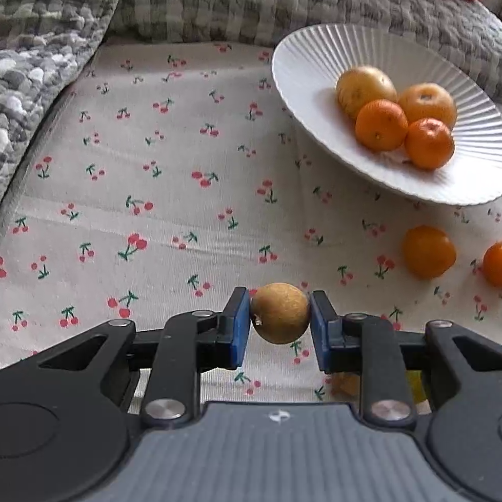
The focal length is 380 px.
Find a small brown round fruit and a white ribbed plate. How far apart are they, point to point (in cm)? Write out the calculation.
Small brown round fruit: pixel (280, 314), depth ≈ 13.1 cm
White ribbed plate: pixel (308, 61), depth ≈ 29.5 cm
Difference across the image ≈ 15.9 cm
Depth difference = 29.5 − 13.1 = 16.4 cm
Total distance = √(difference across the image² + depth difference²) = √(15.9² + 16.4²) = 22.8 cm
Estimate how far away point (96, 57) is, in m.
0.294
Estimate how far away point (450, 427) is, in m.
0.053
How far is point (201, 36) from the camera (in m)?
0.330
